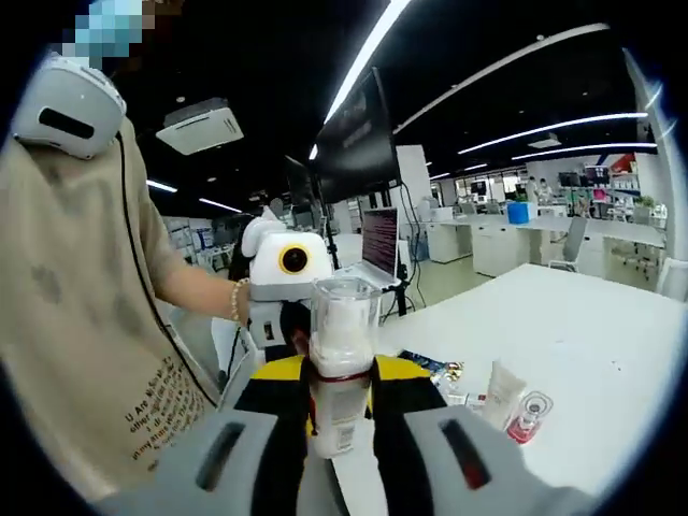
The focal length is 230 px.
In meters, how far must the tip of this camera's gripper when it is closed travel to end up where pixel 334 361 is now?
0.034

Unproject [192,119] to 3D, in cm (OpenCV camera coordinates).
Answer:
(-163.2, -151.5, 173.9)

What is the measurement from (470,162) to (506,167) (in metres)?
1.082

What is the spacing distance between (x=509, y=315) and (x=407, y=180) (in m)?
4.282

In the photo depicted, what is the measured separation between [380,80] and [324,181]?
0.580m

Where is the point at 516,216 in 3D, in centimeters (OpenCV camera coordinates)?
(211.7, -49.5, 210.0)

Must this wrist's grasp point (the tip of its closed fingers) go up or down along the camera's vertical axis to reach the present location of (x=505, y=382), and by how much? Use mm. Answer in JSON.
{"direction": "down", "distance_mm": 85}

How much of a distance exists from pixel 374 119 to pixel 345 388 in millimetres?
623

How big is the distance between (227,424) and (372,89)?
69.6cm

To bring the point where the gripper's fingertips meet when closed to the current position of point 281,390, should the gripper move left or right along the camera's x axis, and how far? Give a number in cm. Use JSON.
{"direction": "left", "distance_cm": 3.4}

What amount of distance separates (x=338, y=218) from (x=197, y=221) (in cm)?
373.4

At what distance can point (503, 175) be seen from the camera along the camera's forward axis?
4.613 m

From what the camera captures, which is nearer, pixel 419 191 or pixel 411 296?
pixel 411 296

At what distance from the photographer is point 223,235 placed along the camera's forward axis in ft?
17.273

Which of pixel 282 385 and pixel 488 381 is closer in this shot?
pixel 282 385

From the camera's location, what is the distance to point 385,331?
0.680 metres

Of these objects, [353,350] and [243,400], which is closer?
[243,400]

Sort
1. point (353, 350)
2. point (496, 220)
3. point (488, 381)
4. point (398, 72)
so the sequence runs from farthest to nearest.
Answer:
point (496, 220), point (398, 72), point (488, 381), point (353, 350)

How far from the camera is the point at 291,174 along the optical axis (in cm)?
159.3

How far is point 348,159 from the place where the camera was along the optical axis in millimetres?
727

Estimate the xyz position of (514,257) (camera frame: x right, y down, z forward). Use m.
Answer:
(2.042, -0.001, 2.101)

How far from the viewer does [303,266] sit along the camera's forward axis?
19.9cm

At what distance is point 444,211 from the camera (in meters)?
3.512

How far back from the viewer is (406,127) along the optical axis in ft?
12.118

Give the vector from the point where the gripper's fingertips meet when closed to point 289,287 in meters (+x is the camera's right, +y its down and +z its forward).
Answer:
(-0.058, -0.028, 0.072)

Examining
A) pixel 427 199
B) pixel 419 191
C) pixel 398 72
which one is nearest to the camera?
pixel 398 72

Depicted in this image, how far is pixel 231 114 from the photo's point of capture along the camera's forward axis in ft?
6.278
